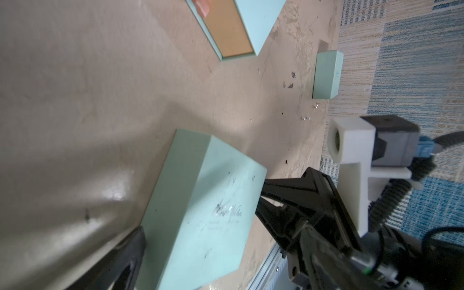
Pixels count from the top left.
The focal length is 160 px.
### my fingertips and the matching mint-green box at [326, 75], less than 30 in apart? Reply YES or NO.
YES

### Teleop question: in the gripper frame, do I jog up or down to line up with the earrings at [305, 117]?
Move the gripper down.

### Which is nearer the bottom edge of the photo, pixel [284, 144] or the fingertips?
The fingertips are closer to the bottom edge than pixel [284, 144].

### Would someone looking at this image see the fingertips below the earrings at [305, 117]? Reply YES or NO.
YES.

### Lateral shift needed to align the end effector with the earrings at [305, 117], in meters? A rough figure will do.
That's 0.17 m right.

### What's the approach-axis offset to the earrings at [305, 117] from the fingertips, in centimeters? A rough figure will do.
Close to 25 cm.

